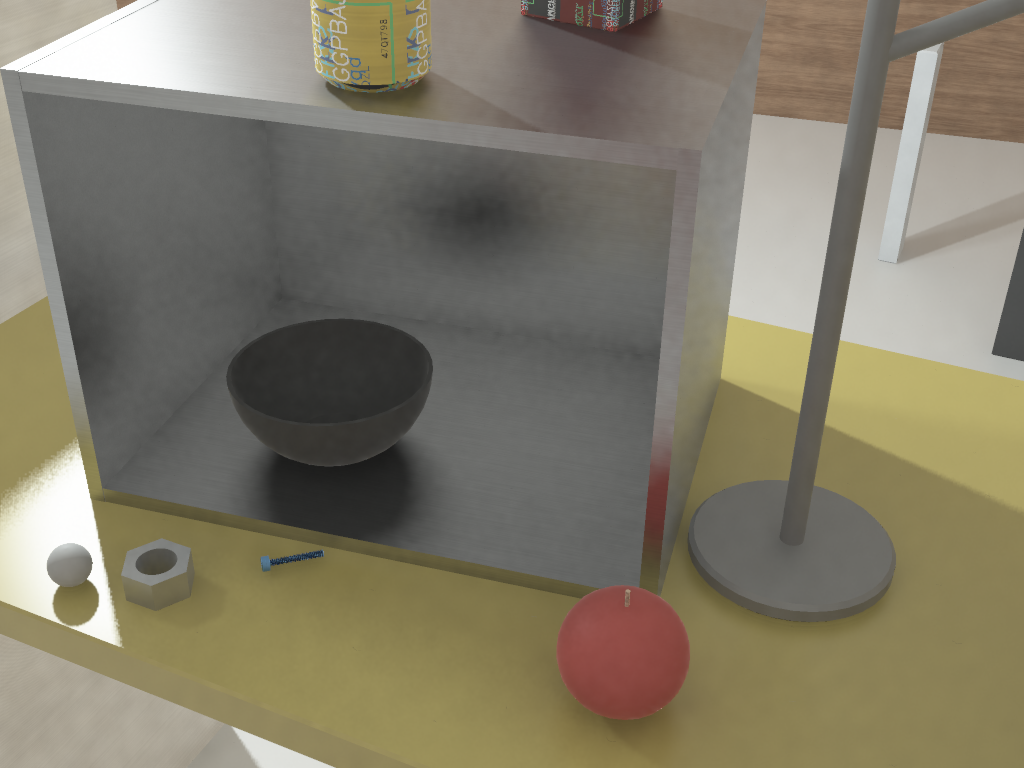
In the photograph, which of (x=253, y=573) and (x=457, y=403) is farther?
(x=457, y=403)

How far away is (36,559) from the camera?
31.01 inches

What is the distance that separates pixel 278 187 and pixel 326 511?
316mm

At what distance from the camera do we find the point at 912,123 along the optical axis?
109.68 inches

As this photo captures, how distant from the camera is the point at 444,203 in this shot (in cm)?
97.0

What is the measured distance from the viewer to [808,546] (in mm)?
787

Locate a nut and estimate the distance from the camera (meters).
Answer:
(158, 574), 0.746 meters

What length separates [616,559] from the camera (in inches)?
30.63

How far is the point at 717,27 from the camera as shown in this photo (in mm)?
769

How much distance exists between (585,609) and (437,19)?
14.76 inches

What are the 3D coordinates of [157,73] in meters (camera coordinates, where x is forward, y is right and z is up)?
(0.680, -0.194, 0.170)

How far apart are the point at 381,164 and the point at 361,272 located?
0.328 feet

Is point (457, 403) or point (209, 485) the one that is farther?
point (457, 403)

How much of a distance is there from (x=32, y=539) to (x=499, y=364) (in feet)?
1.196

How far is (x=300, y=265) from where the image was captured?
1.039m

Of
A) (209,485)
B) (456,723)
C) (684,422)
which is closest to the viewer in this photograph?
(456,723)

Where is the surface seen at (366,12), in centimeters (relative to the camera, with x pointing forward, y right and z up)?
(63.1, -7.4, 18.9)

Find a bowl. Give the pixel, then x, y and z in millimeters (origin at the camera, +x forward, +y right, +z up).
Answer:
[330,389], at (916, -134, -4)

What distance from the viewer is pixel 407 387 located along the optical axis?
0.895m
